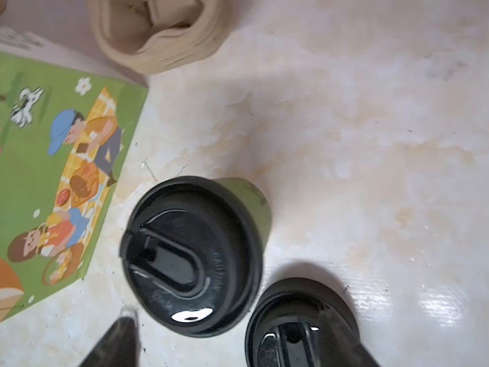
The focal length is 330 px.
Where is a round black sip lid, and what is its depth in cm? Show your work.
Pixel: (191, 247)
Endpoints: (158, 322), (227, 189)
Span in the image = sqrt((227 - 158)^2 + (322 - 189)^2) = 150 px
True span: about 8.1 cm
Depth = focal length * true span / span in the image = 330 * 8.1 / 150 = 17.8 cm
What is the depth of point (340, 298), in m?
0.268
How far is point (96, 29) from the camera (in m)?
0.249
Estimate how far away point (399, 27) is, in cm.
25.0
